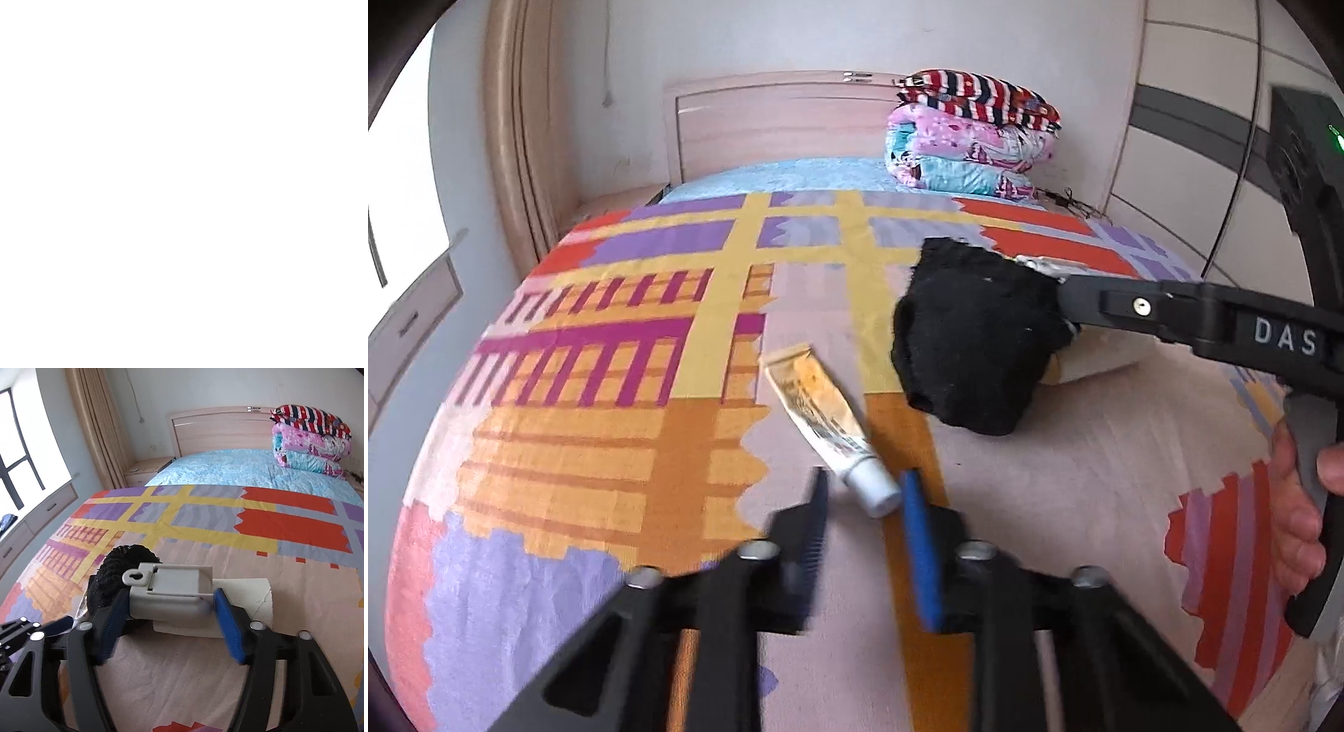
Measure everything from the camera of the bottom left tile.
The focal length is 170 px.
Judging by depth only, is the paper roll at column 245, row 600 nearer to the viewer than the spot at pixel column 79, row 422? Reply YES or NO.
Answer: YES
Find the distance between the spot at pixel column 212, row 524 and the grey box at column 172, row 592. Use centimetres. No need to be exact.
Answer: 15
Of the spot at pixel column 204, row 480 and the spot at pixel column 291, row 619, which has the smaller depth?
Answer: spot at pixel column 291, row 619
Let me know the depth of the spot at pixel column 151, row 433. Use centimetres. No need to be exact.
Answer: 162
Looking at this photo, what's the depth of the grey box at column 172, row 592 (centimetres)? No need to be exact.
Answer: 11
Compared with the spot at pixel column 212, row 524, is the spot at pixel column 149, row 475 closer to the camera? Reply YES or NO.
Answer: NO
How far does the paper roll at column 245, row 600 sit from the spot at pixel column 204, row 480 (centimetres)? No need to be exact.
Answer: 99
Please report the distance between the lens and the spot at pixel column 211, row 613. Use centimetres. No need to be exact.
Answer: 11
